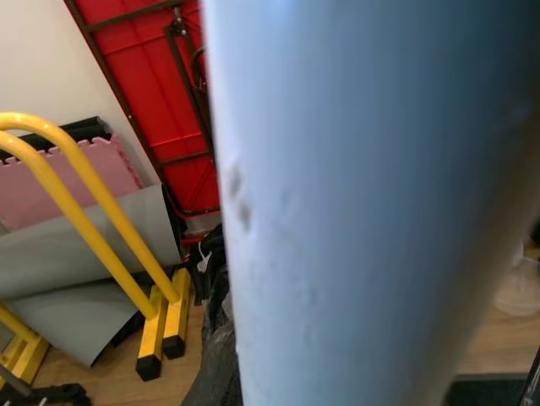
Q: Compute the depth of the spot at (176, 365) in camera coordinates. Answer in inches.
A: roughly 37.3 in
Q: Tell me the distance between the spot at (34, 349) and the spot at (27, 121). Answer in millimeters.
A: roughly 718 mm
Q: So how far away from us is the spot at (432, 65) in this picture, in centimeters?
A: roughly 6.6 cm
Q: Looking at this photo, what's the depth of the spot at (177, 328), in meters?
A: roughly 0.974 m
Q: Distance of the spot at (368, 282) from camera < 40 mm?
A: no
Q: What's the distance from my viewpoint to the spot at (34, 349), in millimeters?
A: roughly 1045 mm
